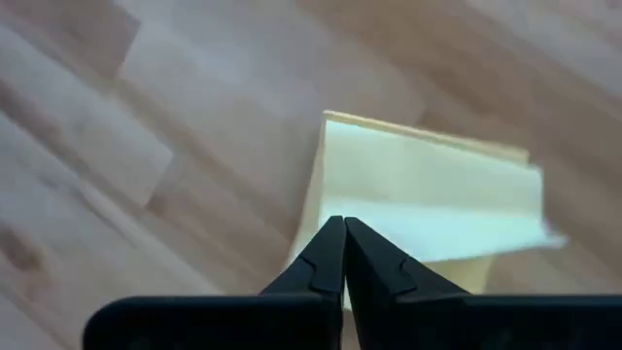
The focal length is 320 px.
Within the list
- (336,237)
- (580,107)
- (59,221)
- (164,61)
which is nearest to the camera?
(336,237)

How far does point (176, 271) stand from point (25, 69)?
140mm

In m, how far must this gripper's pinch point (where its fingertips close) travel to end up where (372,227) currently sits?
0.027

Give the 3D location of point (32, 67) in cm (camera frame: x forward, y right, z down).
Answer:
(17.0, -15.5, -5.9)

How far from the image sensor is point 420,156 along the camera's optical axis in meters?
0.127

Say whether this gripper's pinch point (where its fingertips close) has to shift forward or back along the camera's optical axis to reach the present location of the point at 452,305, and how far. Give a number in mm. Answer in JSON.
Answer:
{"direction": "back", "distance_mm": 71}

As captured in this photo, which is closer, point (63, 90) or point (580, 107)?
point (580, 107)

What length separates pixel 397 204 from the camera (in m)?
0.130

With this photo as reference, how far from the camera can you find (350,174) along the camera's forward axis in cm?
13.4

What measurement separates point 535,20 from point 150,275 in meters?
0.203

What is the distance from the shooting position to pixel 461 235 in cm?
12.5

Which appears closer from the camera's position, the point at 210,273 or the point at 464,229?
the point at 464,229

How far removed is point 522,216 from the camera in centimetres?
11.9

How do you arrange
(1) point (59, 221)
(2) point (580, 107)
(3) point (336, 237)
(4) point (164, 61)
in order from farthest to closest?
1. (1) point (59, 221)
2. (4) point (164, 61)
3. (2) point (580, 107)
4. (3) point (336, 237)

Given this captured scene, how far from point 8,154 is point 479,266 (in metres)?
0.253

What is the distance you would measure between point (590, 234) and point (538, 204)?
2.0cm

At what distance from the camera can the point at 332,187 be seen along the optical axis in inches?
5.34

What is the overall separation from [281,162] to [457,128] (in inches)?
2.89

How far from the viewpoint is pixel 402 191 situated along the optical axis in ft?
0.425

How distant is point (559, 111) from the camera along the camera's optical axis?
11.3 centimetres

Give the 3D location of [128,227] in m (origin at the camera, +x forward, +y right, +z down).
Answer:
(0.162, -0.098, 0.026)

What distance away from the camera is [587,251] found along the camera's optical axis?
11.5 cm

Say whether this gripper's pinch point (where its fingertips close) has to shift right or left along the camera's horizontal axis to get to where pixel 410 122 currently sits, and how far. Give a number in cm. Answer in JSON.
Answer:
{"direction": "right", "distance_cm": 2.7}

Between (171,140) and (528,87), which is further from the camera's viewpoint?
(171,140)

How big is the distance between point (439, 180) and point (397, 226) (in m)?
0.025

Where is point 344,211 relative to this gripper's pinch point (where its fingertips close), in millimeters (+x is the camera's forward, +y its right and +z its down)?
(26, 1, -4)

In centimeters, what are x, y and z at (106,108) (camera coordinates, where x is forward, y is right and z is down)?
(16.0, -10.8, -3.5)
